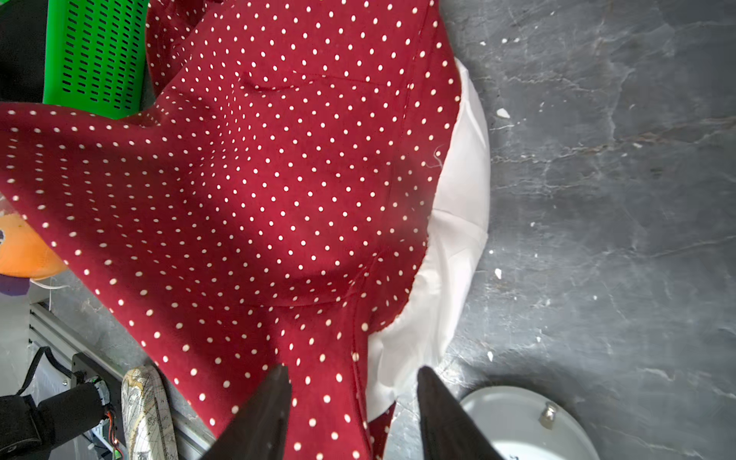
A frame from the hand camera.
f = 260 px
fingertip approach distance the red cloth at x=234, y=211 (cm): 14
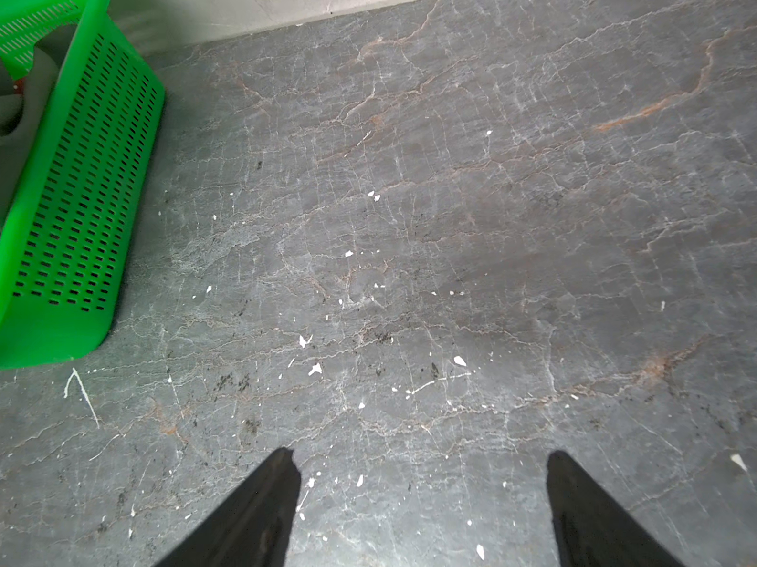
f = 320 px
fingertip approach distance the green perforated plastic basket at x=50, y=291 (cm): 16
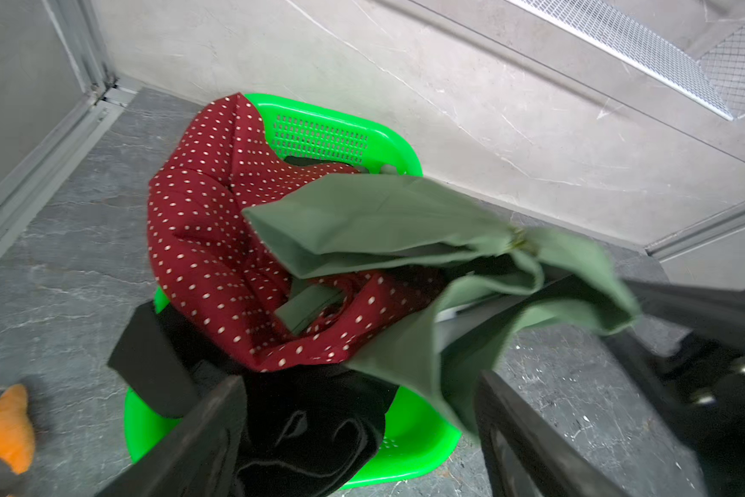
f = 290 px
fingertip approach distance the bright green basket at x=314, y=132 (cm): 36
